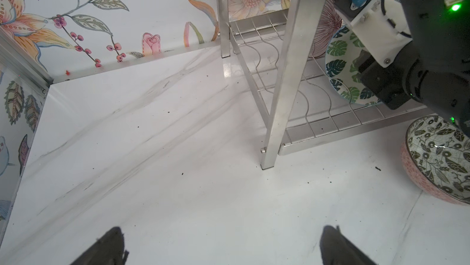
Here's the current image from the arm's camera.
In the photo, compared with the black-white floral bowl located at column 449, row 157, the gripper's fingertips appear lower.
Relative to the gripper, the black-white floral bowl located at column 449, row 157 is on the right.
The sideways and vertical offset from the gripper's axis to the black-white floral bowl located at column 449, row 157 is 339 mm to the right and 85 mm down.
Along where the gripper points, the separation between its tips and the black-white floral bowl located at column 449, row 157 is 178 mm.
